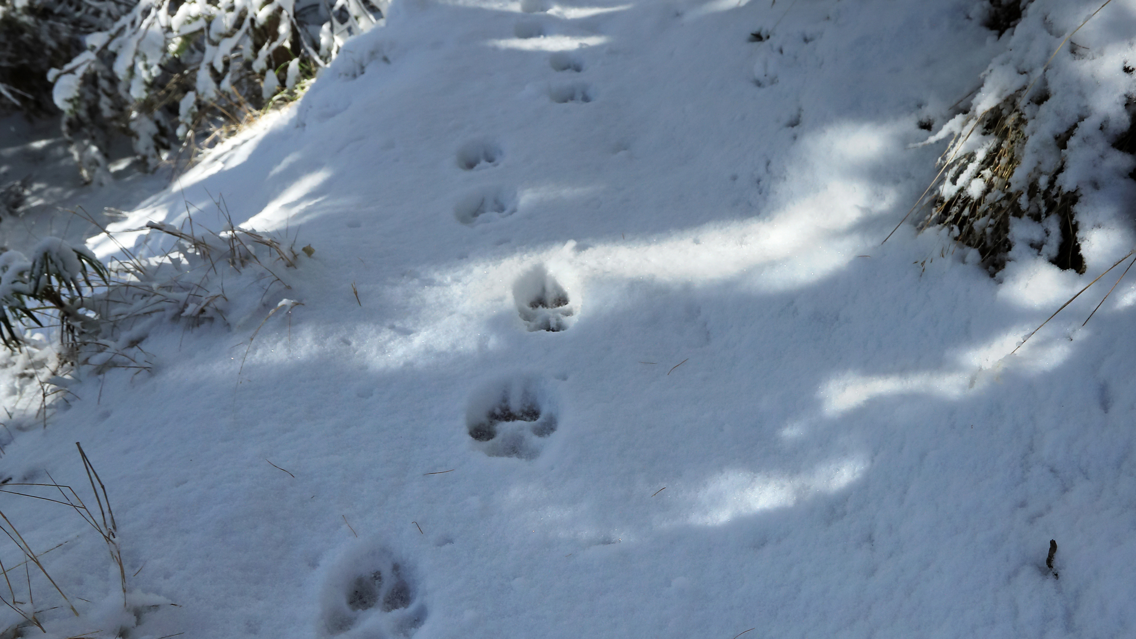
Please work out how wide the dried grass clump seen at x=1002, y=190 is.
24.5 centimetres.
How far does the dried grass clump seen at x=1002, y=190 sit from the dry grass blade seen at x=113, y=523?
119.1 centimetres.
